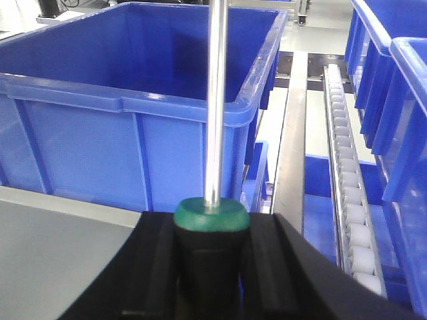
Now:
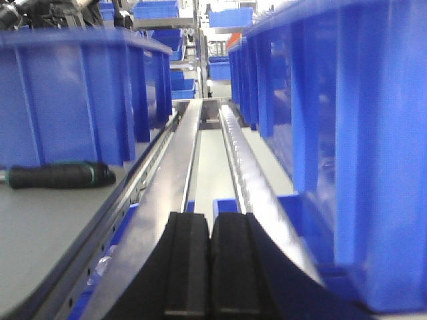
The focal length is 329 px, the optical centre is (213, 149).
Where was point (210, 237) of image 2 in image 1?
on the gripper
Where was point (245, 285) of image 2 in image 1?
on the gripper
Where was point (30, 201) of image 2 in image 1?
hidden
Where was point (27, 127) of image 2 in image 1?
[136, 180]
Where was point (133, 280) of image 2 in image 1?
on the gripper
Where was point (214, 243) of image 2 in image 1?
on the gripper
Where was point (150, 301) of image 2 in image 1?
on the gripper
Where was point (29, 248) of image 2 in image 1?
out of view
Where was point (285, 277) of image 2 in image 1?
on the gripper
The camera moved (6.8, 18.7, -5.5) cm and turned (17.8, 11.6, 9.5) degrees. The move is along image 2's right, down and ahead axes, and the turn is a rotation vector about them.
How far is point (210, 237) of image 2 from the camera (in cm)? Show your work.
Match in image 1: it moves with the camera, so can't triangulate
Depth by eye ≈ 9.6 cm
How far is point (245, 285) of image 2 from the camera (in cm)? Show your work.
Match in image 1: it moves with the camera, so can't triangulate
Depth by eye ≈ 7.1 cm
